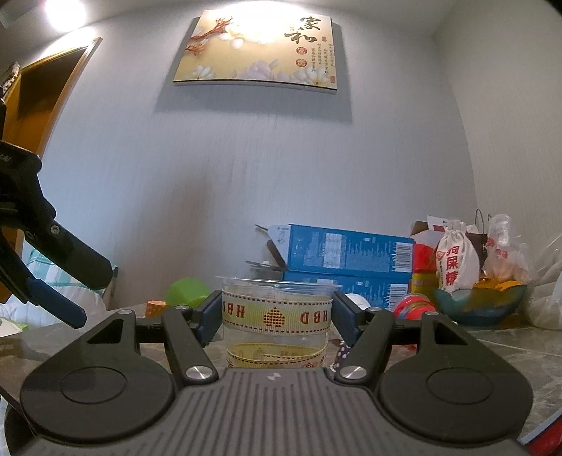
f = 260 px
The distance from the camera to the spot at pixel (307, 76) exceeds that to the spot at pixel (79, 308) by 75.0 cm.
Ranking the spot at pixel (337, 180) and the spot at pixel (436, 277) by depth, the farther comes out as the spot at pixel (337, 180).
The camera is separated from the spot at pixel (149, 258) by 79.8 cm.
